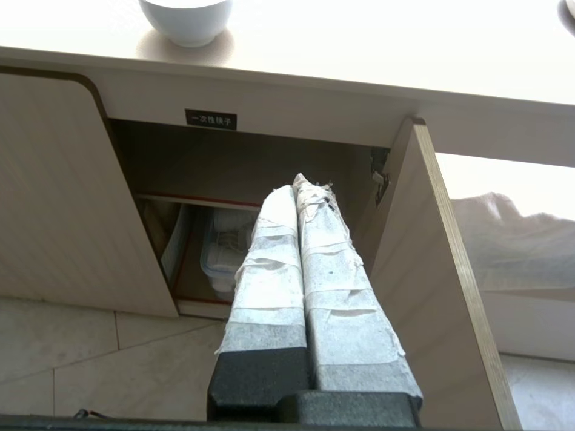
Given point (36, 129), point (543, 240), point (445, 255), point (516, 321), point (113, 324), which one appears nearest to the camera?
point (445, 255)

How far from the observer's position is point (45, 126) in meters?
0.510

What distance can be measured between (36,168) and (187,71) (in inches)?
13.28

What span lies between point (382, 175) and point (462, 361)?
27.8 centimetres

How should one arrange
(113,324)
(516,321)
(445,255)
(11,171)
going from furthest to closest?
(113,324) > (516,321) > (11,171) > (445,255)

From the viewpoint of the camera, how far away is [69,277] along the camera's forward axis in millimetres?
971

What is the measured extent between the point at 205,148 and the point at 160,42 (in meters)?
0.496

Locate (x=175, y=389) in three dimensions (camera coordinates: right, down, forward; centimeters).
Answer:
(-32.1, 49.9, 109.8)

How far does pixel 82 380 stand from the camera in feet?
3.557

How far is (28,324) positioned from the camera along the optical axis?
3.774ft

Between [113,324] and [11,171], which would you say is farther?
[113,324]

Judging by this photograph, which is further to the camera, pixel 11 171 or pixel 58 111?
pixel 11 171

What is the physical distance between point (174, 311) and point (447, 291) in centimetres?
91.0

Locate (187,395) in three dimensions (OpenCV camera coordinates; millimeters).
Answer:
(-284, 513, 1091)

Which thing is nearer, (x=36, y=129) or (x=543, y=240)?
(x=36, y=129)

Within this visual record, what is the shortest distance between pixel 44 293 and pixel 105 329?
206 mm

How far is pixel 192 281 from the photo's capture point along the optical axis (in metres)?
1.171

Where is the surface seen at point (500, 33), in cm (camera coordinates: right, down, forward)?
(26.7, -22.9, 50.8)

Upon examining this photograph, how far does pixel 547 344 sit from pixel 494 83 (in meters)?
0.988

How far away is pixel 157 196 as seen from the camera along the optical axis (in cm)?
84.5

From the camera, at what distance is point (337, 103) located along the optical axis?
0.463 metres

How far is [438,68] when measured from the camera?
454mm

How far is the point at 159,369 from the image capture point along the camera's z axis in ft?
3.683
